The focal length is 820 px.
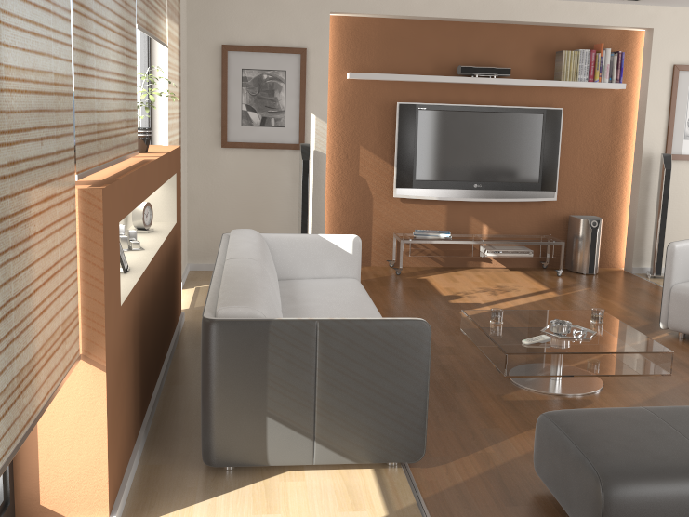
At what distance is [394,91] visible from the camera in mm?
7627

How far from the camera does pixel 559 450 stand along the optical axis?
9.98 ft

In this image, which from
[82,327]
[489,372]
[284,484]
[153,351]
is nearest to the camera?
[82,327]

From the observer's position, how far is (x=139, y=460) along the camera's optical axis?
348 centimetres

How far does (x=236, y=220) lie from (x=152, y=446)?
157 inches

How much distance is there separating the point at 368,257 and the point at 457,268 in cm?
87

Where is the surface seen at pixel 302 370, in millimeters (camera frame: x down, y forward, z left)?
(444, 3278, 165)

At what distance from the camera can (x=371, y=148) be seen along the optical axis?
770 cm

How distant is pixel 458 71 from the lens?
24.8 feet

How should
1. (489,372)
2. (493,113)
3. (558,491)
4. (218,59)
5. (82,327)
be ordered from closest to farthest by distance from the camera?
(82,327)
(558,491)
(489,372)
(218,59)
(493,113)

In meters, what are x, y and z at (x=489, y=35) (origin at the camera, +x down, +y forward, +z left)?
(-2.07, 7.62, -1.35)

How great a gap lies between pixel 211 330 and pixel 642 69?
19.7 ft

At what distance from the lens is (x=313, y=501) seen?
316cm

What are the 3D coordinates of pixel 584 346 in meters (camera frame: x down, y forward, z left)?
(0.46, 4.28, -1.25)

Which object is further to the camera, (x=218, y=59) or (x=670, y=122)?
(x=670, y=122)

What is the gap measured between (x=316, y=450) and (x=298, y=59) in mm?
4637

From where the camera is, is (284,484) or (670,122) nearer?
(284,484)

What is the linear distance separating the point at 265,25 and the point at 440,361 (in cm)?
366

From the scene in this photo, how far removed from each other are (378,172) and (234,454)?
477 centimetres

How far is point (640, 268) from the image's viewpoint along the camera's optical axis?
7918 millimetres

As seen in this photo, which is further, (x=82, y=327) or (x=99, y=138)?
(x=99, y=138)

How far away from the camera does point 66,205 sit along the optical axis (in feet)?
8.31

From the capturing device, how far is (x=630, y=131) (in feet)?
26.0
